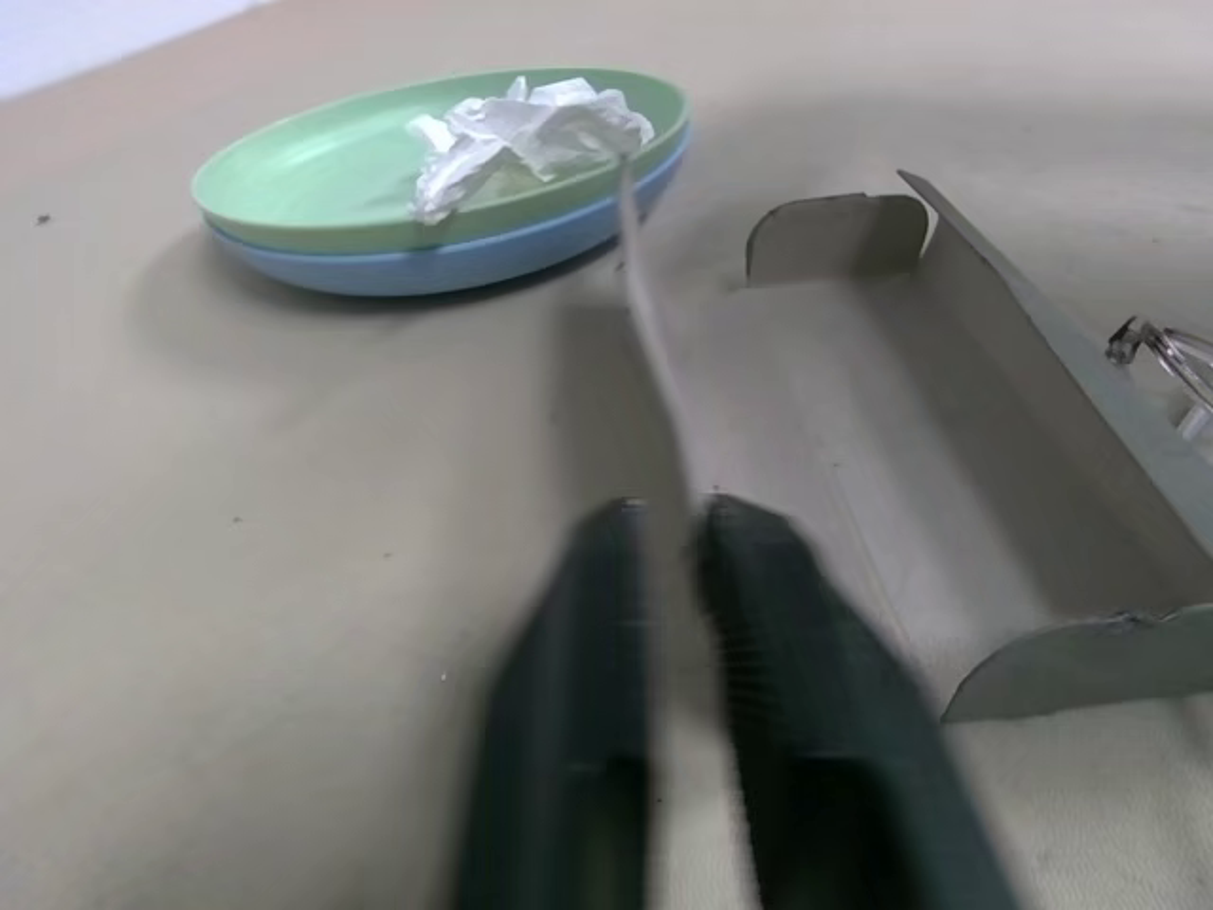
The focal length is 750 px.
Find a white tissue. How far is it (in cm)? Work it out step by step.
Pixel: (554, 131)
Edge pixels: (506, 93), (535, 177)
Span in the image = sqrt((535 - 506)^2 + (177 - 93)^2) = 89 px
True span: about 2.6 cm
Depth = focal length * true span / span in the image = 750 * 2.6 / 89 = 21.9 cm
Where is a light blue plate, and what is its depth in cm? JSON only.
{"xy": [457, 266], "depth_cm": 23.2}
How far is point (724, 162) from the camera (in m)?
0.316
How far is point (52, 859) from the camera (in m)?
0.124
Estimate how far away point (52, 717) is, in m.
0.145
